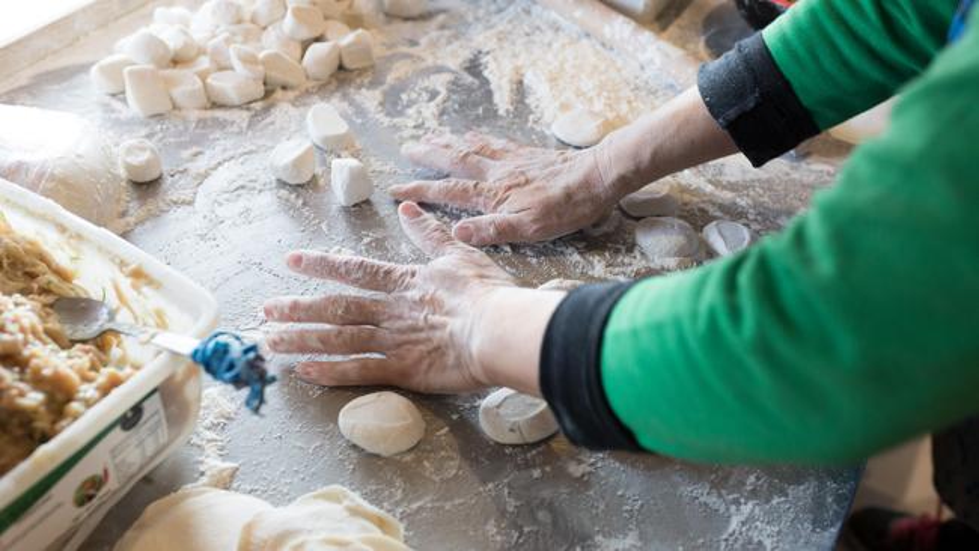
<question>How far do you reckon the metal spoon @ (106,321) is from the black cuff @ (582,369), in cm?</question>
<answer>38.0 cm</answer>
<question>closer one? the metal spoon @ (106,321) / the black cuff @ (582,369)</question>
<answer>the black cuff</answer>
<question>Depth of the point at (939,292) from the viewer, in cm?</question>
<answer>70.3 cm</answer>
<question>Depth check: which is nearer the camera, the point at (247,450) or the point at (735,395)?</question>
<answer>the point at (735,395)</answer>
<question>The point at (786,95) — depth, in cm?</question>
<answer>111.9 cm</answer>
<question>How much distance lies between the point at (735,395) and the point at (247,450), point to point, in cm?</question>
<answer>44.3 cm</answer>
